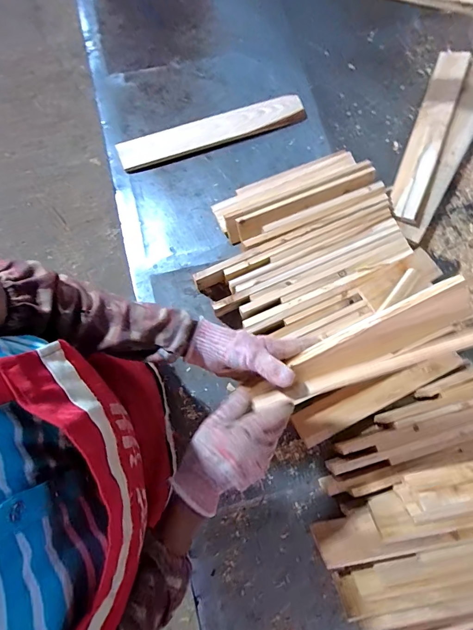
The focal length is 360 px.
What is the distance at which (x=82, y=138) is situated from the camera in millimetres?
1563

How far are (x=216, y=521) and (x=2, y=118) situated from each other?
1847mm

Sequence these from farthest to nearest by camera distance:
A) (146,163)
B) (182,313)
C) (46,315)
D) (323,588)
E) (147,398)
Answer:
(146,163) > (323,588) > (147,398) > (182,313) > (46,315)

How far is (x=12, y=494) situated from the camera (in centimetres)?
22.2

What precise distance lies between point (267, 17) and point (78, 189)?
0.987 metres

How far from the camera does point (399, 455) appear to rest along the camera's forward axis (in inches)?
25.50

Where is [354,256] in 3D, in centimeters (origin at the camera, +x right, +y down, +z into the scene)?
(23.8, -11.7, 72.1)

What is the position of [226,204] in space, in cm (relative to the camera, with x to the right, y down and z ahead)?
(-2.2, -24.0, 77.7)

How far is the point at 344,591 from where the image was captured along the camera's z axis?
0.572m

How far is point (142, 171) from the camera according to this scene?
816 millimetres

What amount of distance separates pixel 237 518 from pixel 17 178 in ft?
5.256

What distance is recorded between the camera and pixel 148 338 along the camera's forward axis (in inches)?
17.24

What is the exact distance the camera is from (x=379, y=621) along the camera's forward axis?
0.551 meters

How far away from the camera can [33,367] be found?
26.4 centimetres

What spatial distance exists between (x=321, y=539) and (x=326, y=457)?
0.148m

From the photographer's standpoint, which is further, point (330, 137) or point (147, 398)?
point (330, 137)

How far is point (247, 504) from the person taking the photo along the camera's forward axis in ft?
2.250

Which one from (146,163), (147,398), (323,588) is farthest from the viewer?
(146,163)

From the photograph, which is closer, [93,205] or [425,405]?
[425,405]

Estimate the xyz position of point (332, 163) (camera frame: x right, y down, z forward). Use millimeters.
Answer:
(211, -335, 787)

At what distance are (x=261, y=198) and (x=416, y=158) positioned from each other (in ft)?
1.196

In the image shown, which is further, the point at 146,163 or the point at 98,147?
the point at 98,147

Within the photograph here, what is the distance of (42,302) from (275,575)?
639 millimetres
